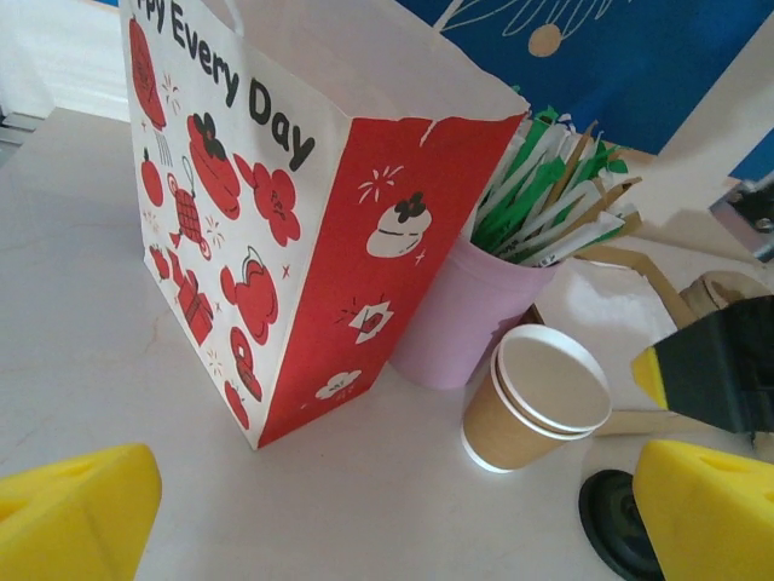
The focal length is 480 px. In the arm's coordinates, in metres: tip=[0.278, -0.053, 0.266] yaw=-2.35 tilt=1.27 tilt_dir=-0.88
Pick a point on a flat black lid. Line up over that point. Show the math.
Flat black lid: at (612, 527)
Where the gripper would land: below the picture
Offset right in the picture ≈ 0.255 m
Offset up in the picture ≈ 0.095 m
Picture right, in the arm's axes = (cos(yaw), sin(yaw)) = (cos(-2.35), sin(-2.35)) = (-0.703, -0.711)
Picture up, in the arm's axes = (-sin(yaw), cos(yaw)) = (0.711, -0.703)
Move = offset right * picture right + offset up * picture up = 0.255 * (-0.703, -0.711) + 0.095 * (0.711, -0.703) = (-0.112, -0.248) m
Target = tip + move = (0.278, -0.053) + (-0.112, -0.248) = (0.166, -0.301) m
Distance to move = sqrt((-0.112)^2 + (-0.248)^2) = 0.272 m
Already lined up (within 0.02 m)? 0.272 >= 0.02, so no
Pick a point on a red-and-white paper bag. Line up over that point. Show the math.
Red-and-white paper bag: at (242, 206)
Where the gripper would land: below the picture
Offset right in the picture ≈ -0.059 m
Offset up in the picture ≈ 0.162 m
Picture right, in the arm's axes = (cos(yaw), sin(yaw)) = (cos(-2.35), sin(-2.35)) = (-0.703, -0.711)
Picture up, in the arm's axes = (-sin(yaw), cos(yaw)) = (0.711, -0.703)
Move = offset right * picture right + offset up * picture up = -0.059 * (-0.703, -0.711) + 0.162 * (0.711, -0.703) = (0.157, -0.072) m
Target = tip + move = (0.278, -0.053) + (0.157, -0.072) = (0.435, -0.125) m
Distance to move = sqrt(0.157^2 + (-0.072)^2) = 0.173 m
Already lined up (within 0.02 m)? 0.173 >= 0.02, so no
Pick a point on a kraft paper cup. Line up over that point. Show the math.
Kraft paper cup: at (531, 400)
Where the gripper would land: below the picture
Offset right in the picture ≈ 0.143 m
Offset up in the picture ≈ 0.134 m
Picture right, in the arm's axes = (cos(yaw), sin(yaw)) = (cos(-2.35), sin(-2.35)) = (-0.703, -0.711)
Picture up, in the arm's axes = (-sin(yaw), cos(yaw)) = (0.711, -0.703)
Move = offset right * picture right + offset up * picture up = 0.143 * (-0.703, -0.711) + 0.134 * (0.711, -0.703) = (-0.005, -0.196) m
Target = tip + move = (0.278, -0.053) + (-0.005, -0.196) = (0.273, -0.249) m
Distance to move = sqrt((-0.005)^2 + (-0.196)^2) = 0.196 m
Already lined up (within 0.02 m)? 0.196 >= 0.02, so no
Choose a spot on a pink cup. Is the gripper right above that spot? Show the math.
Pink cup: at (467, 321)
Where the gripper would land: below the picture
Offset right in the picture ≈ 0.109 m
Offset up in the picture ≈ 0.203 m
Picture right, in the arm's axes = (cos(yaw), sin(yaw)) = (cos(-2.35), sin(-2.35)) = (-0.703, -0.711)
Picture up, in the arm's axes = (-sin(yaw), cos(yaw)) = (0.711, -0.703)
Move = offset right * picture right + offset up * picture up = 0.109 * (-0.703, -0.711) + 0.203 * (0.711, -0.703) = (0.068, -0.220) m
Target = tip + move = (0.278, -0.053) + (0.068, -0.220) = (0.346, -0.273) m
Distance to move = sqrt(0.068^2 + (-0.220)^2) = 0.230 m
Lined up (within 0.02 m)? 0.230 >= 0.02, so no
